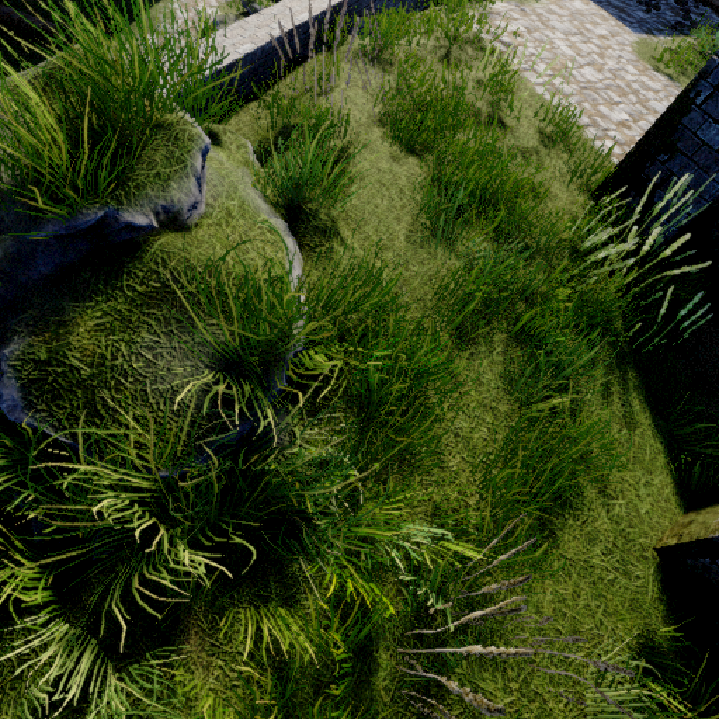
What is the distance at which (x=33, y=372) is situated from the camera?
230cm

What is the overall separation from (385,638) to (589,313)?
325cm

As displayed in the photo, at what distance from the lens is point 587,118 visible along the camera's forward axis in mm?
6845

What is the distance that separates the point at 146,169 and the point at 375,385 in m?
1.97

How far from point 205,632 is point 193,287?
6.04ft

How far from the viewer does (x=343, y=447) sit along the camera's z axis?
9.88ft

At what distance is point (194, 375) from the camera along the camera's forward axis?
2.59 metres

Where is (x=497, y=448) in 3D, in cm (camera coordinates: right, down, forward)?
(101, 64, 336)

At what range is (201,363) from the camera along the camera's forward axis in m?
2.62

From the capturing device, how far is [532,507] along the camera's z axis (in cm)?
290

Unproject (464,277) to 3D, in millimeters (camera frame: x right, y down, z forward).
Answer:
(977, -781, 4186)

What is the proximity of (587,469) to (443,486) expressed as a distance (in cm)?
113

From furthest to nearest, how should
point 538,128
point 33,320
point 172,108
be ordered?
point 538,128 > point 172,108 > point 33,320

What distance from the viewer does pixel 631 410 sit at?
3.88m

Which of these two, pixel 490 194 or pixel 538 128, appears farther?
pixel 538 128

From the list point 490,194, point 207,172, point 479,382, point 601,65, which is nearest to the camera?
point 207,172

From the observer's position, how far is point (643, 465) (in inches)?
142

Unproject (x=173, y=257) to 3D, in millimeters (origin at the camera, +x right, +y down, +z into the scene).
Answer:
(-1117, -617, 2641)

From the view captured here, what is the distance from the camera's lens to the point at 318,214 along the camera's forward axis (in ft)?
12.9

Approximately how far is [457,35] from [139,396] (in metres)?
7.96

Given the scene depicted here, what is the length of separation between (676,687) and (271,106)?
18.8ft

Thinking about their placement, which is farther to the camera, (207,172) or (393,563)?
(207,172)
